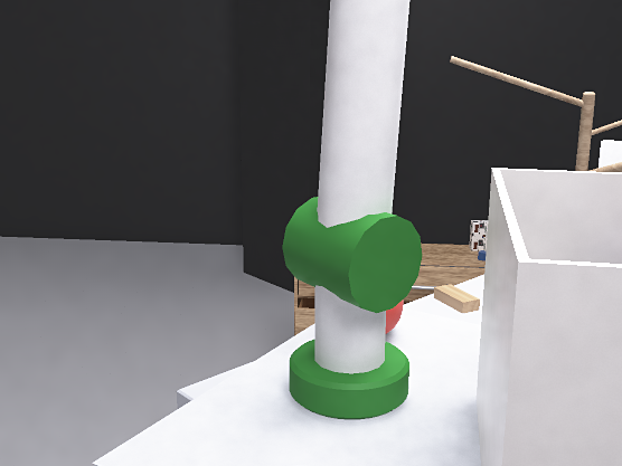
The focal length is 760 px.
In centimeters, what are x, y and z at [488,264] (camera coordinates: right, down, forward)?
(15.0, 2.6, 64.0)

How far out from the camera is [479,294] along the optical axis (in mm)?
979

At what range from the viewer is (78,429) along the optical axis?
2.441 m

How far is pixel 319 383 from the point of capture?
673 millimetres

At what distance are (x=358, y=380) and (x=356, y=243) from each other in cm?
13.1

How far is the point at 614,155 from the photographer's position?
1.217m

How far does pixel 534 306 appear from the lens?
414 mm

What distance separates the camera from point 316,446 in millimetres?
636

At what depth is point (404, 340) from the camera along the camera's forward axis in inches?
33.06

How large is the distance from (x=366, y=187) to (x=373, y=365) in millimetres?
168

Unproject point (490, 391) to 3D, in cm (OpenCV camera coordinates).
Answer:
(13.0, 11.5, 55.2)

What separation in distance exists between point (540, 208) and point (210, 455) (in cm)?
34.6

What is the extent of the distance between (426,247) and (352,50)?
5.771ft

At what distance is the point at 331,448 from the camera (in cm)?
63.3

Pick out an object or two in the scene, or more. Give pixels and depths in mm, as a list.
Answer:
- block [456, 298]: 924 mm
